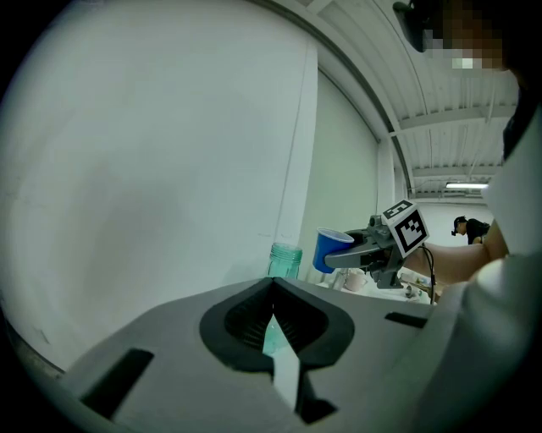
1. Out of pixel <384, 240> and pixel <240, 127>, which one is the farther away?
Pixel <240, 127>
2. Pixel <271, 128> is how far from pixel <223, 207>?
11 in
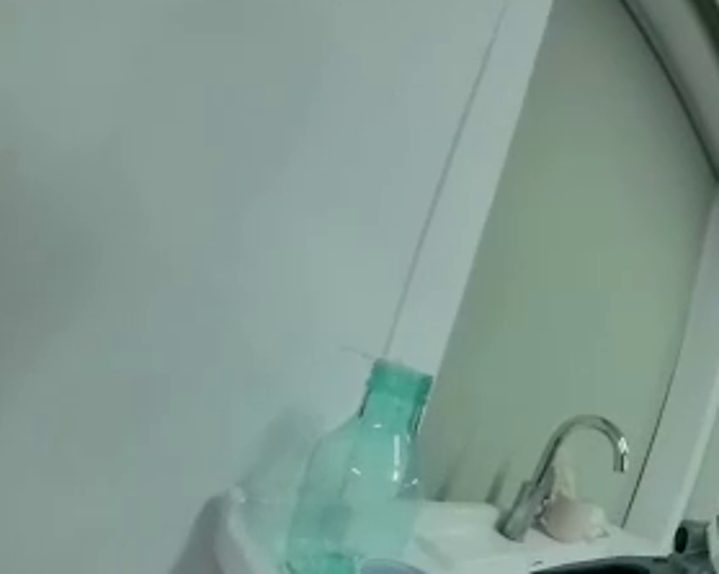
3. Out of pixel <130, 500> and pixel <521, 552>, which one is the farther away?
Pixel <521, 552>
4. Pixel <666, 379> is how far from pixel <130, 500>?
75 in
